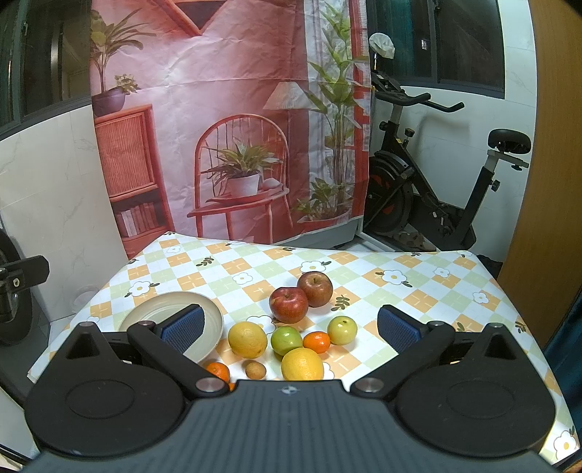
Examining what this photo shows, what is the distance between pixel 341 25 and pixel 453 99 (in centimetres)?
72.2

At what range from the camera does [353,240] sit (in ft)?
5.212

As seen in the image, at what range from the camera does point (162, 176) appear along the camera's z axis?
867 mm

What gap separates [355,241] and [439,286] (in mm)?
1081

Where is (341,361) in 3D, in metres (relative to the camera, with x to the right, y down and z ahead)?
(0.077, 0.181, 0.372)

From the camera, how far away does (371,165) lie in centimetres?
145.3

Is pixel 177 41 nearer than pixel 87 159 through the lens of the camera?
Yes

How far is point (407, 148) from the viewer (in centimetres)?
153.5

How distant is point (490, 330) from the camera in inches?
2.79

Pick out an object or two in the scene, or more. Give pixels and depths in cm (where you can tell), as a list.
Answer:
- exercise bike (449, 225): 113.8 cm
- printed backdrop (233, 120): 93.1 cm
- checked tablecloth (418, 284): 51.7 cm
- cream bowl (215, 309): 45.0 cm
- wooden panel (538, 182)
- small brown fruit (255, 370): 34.0 cm

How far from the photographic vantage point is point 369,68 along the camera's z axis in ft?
3.721

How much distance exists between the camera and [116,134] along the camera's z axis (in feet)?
2.343

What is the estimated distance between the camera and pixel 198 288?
1.761 feet

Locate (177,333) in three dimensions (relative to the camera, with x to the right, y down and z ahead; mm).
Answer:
(-47, 39, 102)

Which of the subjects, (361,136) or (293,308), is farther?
(361,136)

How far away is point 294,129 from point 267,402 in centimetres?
114.9

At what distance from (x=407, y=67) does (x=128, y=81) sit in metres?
1.687

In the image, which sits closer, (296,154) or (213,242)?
(213,242)
